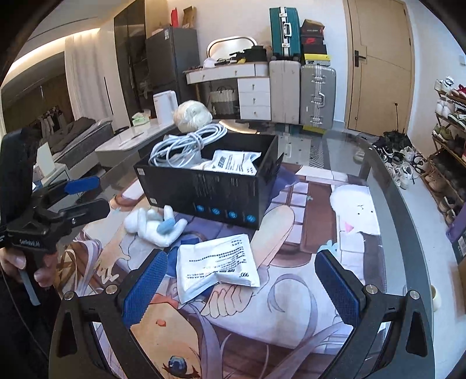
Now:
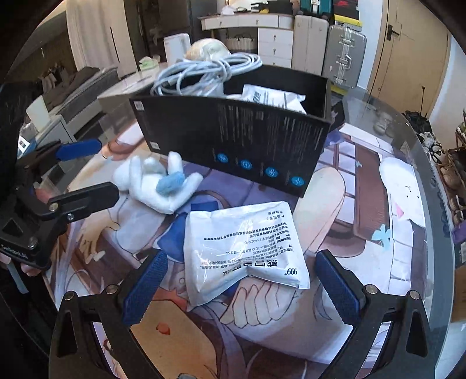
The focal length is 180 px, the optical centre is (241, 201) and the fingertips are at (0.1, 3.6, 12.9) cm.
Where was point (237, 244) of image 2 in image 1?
[211, 262]
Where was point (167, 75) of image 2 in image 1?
[159, 149]
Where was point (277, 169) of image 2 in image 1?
[236, 212]
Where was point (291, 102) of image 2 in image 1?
[246, 161]
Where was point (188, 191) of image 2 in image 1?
[178, 231]
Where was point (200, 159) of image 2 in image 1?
[185, 210]
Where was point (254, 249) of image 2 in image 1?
[222, 265]
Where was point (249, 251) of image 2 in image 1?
[219, 266]
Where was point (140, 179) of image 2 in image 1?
[145, 225]
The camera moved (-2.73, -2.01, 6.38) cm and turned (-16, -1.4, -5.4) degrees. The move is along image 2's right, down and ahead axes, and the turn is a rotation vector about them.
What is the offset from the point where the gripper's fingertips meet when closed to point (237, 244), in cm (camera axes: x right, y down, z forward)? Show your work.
Same point in image 1: (211, 262)
Lens distortion: small
Corrected for the turn = (211, 262) rotated by (16, 1.4, 5.4) degrees = (214, 207)
Shift in y = 207 - 244 = -37 px
Pixels from centre = 207 - 201 = 6 px
Depth = (focal length * move down - pixels from centre * move ahead) / shift = (180 * (-2.01) - 6 * 6.38) / (-37) = (-361.8 - 38.28) / (-37) = -400.08 / (-37) = 10.8 cm
Right of the camera = (x - centre x) * depth / focal length = (237 - 241) * 10.8 / 180 = -0.2 cm
Down from the camera = (y - centre y) * depth / focal length = (244 - 201) * 10.8 / 180 = 2.6 cm
Offset = (right, down, depth) - fingertips = (-0.2, 2.6, 10.8) - (0.1, 3.6, 12.9) = (-0.3, -1.0, -2.1) cm
Between the fingers? maybe
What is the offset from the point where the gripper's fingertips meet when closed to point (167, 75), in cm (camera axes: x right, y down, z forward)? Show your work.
Same point in image 1: (159, 149)
Lens distortion: too large to triangulate
Depth ~ 12.8 cm
Right of the camera ~ -7.0 cm
Down from the camera ~ -11.9 cm
Offset = (right, down, depth) - fingertips = (-7.0, -11.9, 12.8) - (0.1, 3.6, 12.9) = (-7.1, -15.5, -0.1) cm
Between the fingers? no
